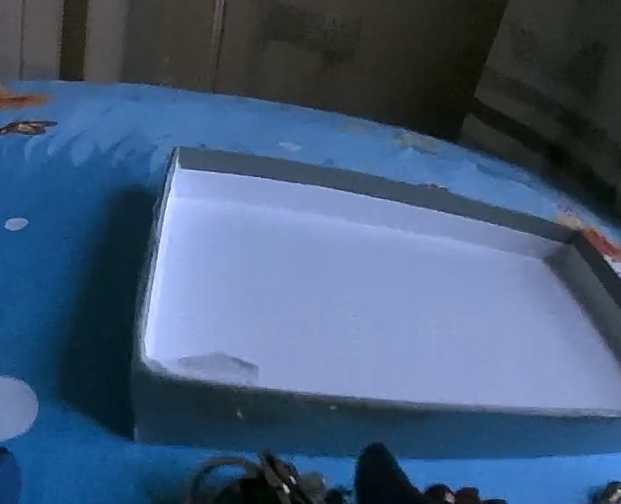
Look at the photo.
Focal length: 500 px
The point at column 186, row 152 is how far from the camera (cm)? 27.2 cm
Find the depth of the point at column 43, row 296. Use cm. 18.8 cm
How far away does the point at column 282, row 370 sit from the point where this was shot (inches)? 7.4 in
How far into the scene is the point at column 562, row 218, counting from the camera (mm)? 480 mm
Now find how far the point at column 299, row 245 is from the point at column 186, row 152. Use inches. 3.2 in
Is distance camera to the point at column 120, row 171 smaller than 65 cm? Yep
